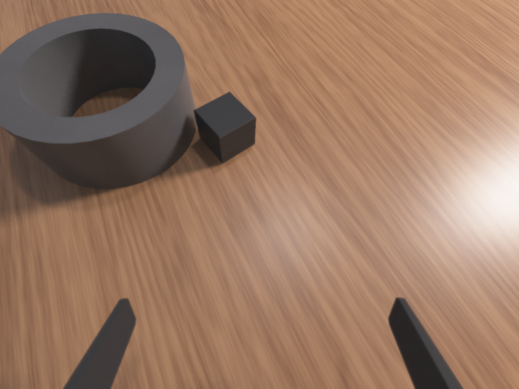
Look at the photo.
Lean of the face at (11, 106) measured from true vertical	90°
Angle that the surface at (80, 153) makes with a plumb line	0°
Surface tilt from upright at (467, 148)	90°
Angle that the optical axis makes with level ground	63°
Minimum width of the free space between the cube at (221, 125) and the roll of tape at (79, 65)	0.5 centimetres
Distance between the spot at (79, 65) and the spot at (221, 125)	11.5 centimetres
